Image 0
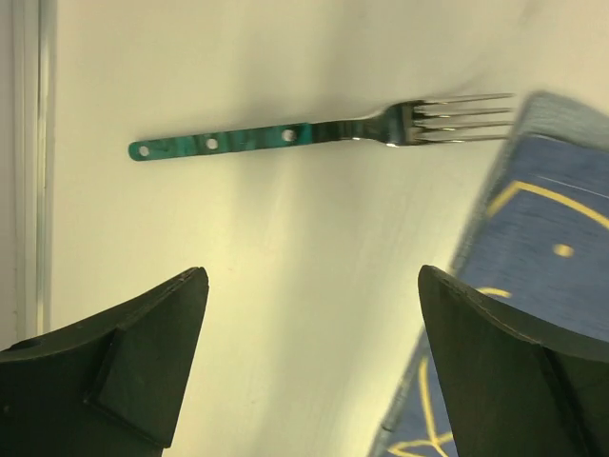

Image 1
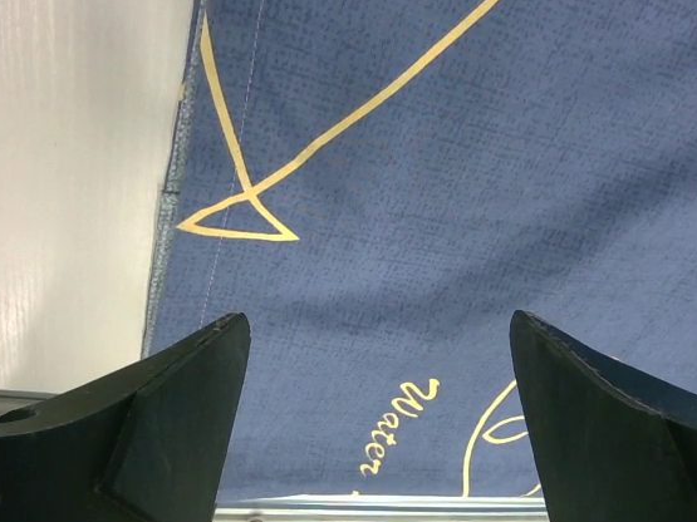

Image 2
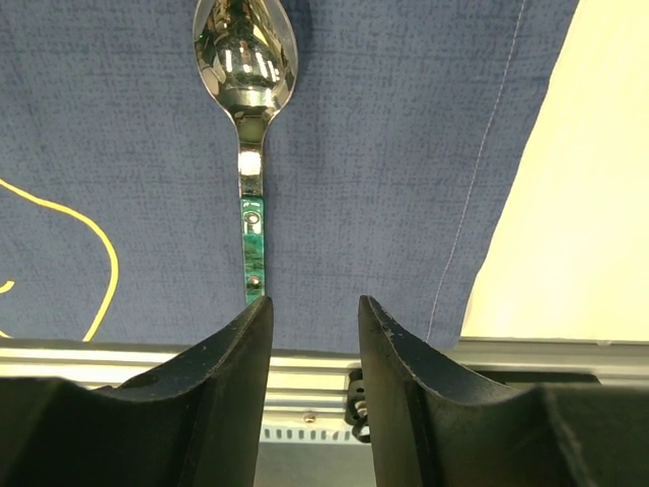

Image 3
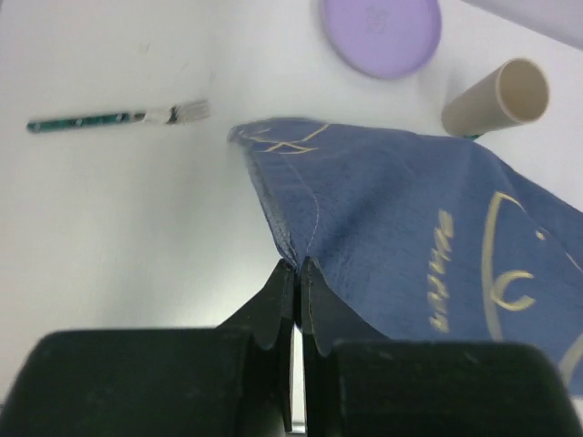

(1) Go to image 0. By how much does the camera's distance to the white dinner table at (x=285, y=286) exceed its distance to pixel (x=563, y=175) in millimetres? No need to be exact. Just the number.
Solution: 53
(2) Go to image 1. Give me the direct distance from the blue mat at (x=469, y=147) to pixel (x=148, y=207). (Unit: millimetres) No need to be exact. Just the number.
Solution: 136
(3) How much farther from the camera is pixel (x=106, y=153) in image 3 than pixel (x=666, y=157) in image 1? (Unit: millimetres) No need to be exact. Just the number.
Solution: 230
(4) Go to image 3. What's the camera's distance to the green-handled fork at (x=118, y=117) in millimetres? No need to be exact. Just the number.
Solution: 457
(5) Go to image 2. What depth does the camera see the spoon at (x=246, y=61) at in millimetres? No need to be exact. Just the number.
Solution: 152
